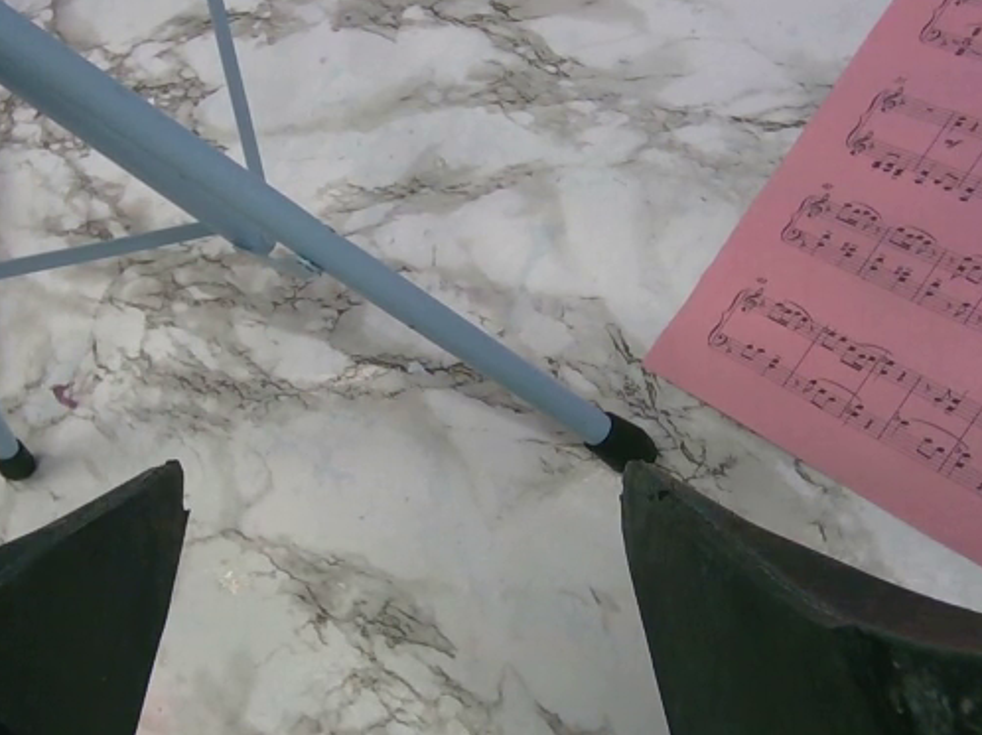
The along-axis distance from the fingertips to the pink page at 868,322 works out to 12.6 centimetres.
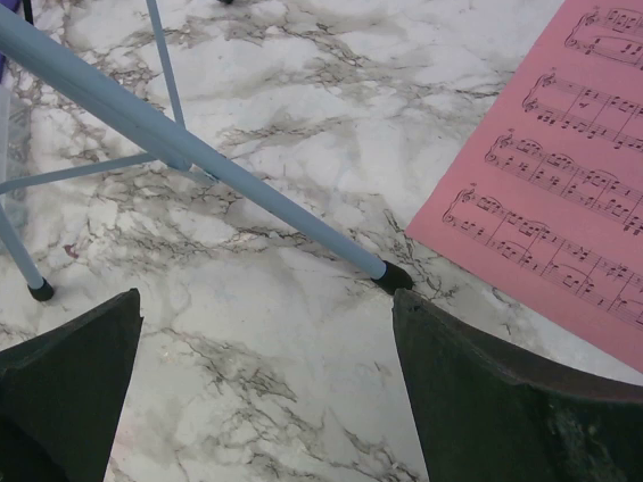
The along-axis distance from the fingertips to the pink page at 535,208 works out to 12.6 centimetres.
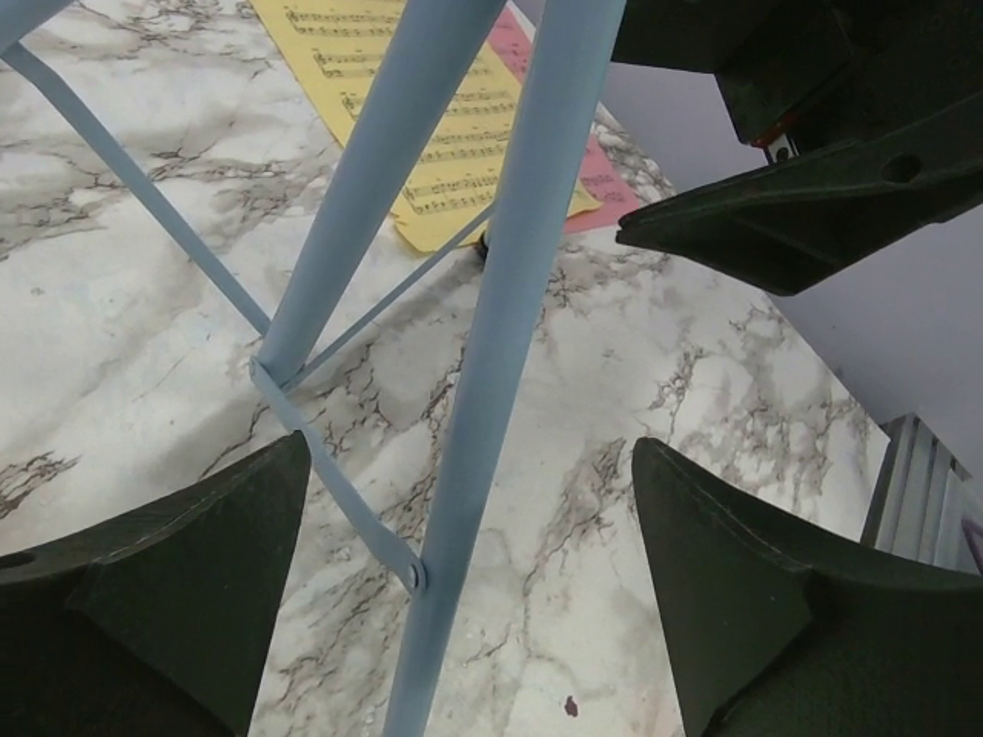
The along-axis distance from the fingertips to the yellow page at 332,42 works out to 39.2 centimetres.
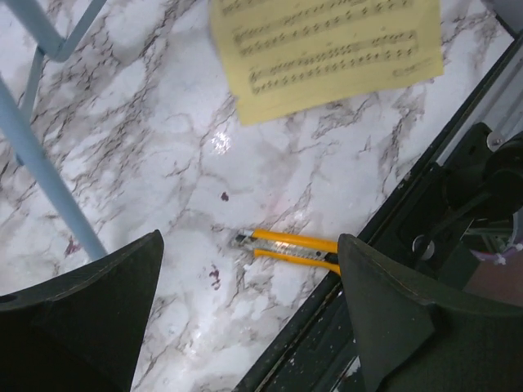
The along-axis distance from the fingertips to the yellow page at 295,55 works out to 27.9 centimetres.
